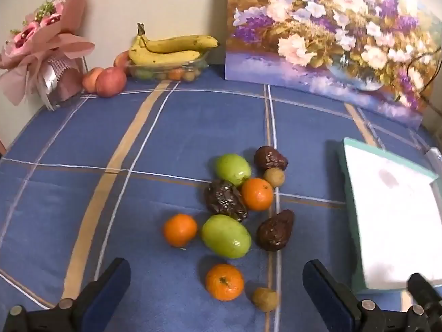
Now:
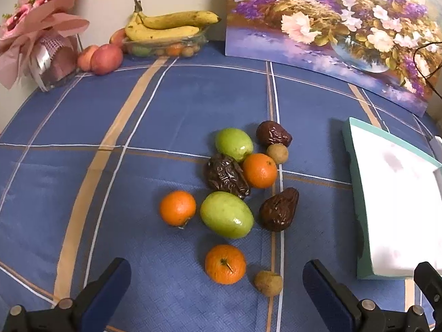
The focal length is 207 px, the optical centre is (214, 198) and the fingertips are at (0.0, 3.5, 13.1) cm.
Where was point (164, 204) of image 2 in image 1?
[167, 227]
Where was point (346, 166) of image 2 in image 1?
[341, 186]
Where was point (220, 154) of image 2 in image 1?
[219, 179]
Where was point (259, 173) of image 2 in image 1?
[256, 197]
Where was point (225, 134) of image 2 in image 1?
[224, 161]
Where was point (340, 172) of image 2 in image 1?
[335, 192]
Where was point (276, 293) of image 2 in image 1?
[273, 308]
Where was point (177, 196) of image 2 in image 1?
[179, 219]
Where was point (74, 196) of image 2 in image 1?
[81, 216]
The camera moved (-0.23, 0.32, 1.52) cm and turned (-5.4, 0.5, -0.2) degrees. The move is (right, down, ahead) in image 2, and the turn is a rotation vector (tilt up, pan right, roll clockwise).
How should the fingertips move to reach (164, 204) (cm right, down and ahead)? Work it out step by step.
In image 1: (167, 227)
Lens distortion: small
Corrected for the turn = (167, 227) rotated by (5.4, -0.5, 0.2) degrees = (165, 207)
Shift in y = 207 - 204 = 3 px, too small to triangulate
Estimated depth ≈ 18.7 cm
Right of the camera ≈ -4.7 cm
Down from the camera ≈ 0.6 cm
From the fingertips = (right, down, depth) - fingertips = (-4.7, 0.6, 18.7) - (0.0, 3.5, 13.1) = (-4.7, -2.9, 5.6) cm
Between the fingers? no
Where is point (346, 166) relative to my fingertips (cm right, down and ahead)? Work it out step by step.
In image 1: (341, 186)
Lens distortion: too large to triangulate
Estimated depth ≈ 24.5 cm
Right of the camera ≈ 18.5 cm
Down from the camera ≈ -4.5 cm
From the fingertips = (right, down, depth) - fingertips = (18.5, -4.5, 24.5) - (0.0, 3.5, 13.1) = (18.5, -8.0, 11.4) cm
Between the fingers? no
